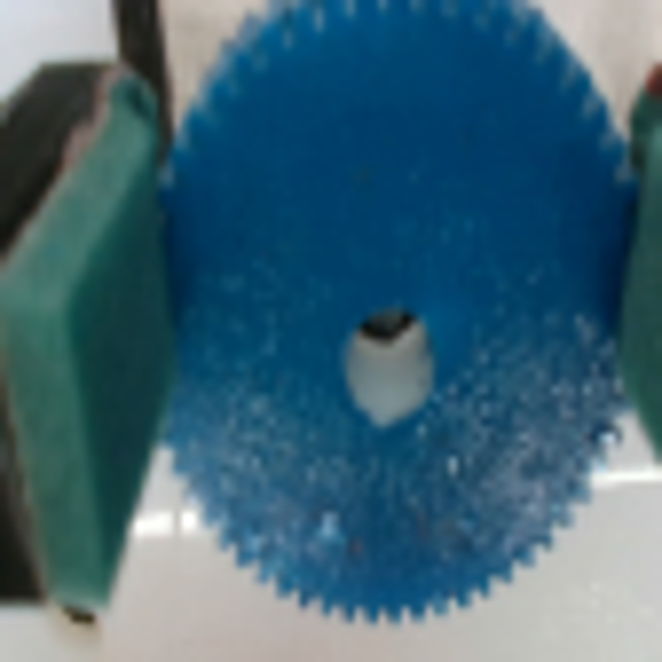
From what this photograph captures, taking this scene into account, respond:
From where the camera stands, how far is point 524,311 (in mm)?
114

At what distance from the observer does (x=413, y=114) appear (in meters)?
0.100

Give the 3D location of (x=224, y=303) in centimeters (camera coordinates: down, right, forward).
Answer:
(-0.5, -2.1, 11.2)

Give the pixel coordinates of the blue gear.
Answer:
(374, 334)

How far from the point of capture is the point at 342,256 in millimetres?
109

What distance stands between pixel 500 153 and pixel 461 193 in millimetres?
10

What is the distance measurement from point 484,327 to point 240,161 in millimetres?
56

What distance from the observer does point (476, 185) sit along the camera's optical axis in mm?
105

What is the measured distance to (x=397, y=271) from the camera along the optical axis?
111 mm

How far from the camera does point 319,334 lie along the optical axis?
0.376ft

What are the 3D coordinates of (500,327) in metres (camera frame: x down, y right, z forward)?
(-0.001, 0.033, 0.115)

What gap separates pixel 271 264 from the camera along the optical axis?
11.0 cm

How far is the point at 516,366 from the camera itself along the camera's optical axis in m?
0.118
